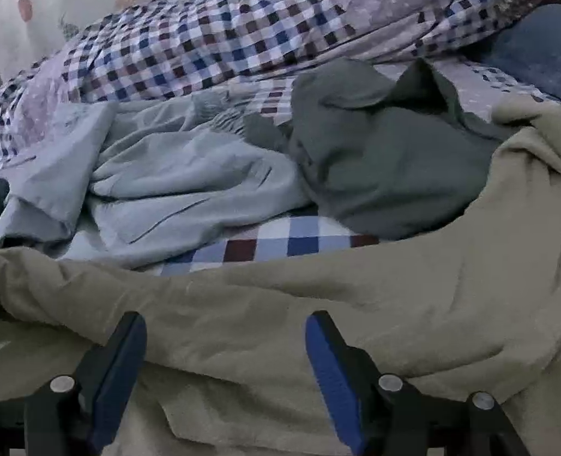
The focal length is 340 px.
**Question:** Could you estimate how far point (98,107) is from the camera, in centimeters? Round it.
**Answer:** Around 44 cm.

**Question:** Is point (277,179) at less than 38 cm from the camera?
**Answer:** Yes.

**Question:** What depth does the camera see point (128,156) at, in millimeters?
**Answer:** 365 mm or so.

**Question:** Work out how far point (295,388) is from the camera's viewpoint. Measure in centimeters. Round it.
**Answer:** Approximately 15 cm.

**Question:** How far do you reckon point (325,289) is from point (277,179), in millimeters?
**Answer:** 119 mm or so.

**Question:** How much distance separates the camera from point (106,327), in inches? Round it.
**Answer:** 7 in.

